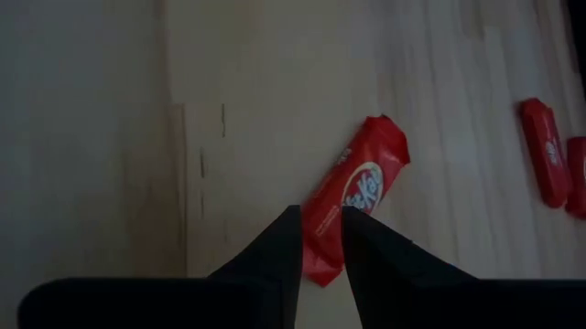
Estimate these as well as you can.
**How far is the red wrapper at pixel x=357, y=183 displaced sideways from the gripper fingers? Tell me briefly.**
Should be 0.019 m to the right.

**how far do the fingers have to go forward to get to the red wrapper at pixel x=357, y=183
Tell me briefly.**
0.038 m.

